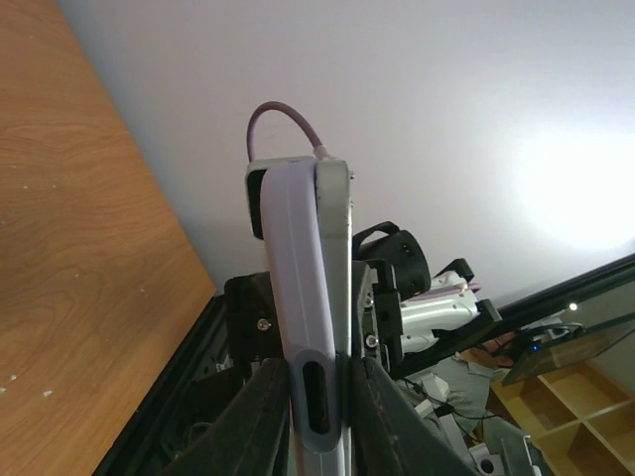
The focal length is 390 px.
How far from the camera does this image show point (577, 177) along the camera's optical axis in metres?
0.719

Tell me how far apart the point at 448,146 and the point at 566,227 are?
28.2 cm

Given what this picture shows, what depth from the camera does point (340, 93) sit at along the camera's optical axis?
70.3 cm

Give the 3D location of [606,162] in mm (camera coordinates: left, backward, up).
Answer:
(-541, -711, 143)

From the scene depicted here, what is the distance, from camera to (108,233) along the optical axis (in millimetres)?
500

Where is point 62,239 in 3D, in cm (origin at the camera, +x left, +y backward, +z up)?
(27.1, -41.3, 0.0)

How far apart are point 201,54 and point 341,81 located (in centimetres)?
25.8

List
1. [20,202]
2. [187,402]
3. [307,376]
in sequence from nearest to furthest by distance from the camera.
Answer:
[307,376], [20,202], [187,402]

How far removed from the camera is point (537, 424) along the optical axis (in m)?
3.528

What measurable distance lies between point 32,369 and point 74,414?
5.5 cm

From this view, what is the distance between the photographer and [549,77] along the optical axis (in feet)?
2.225

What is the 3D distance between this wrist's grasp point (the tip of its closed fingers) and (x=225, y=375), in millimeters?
453

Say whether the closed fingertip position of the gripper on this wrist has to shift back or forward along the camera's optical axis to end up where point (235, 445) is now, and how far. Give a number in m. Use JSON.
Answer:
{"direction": "back", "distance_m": 0.039}

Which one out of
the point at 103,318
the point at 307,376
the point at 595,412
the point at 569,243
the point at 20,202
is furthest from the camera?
the point at 595,412

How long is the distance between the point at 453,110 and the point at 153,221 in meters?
0.559

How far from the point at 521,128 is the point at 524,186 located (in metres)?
0.108

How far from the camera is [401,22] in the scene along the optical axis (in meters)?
0.671

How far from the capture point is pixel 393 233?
0.323m

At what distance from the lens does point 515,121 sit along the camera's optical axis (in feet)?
2.292

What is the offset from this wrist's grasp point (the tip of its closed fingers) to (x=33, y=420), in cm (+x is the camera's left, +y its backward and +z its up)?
(22.1, -20.5, -10.7)

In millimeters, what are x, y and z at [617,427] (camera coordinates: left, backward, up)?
(-2658, -3372, -1655)

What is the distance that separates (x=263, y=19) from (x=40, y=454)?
27.08 inches

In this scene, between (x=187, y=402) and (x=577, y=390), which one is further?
(x=577, y=390)

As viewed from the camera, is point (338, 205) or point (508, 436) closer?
point (338, 205)

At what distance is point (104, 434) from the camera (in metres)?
0.357

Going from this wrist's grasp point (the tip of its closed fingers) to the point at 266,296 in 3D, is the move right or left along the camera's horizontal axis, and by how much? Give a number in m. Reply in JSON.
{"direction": "left", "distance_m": 0.025}

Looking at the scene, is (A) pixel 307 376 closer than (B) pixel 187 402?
Yes
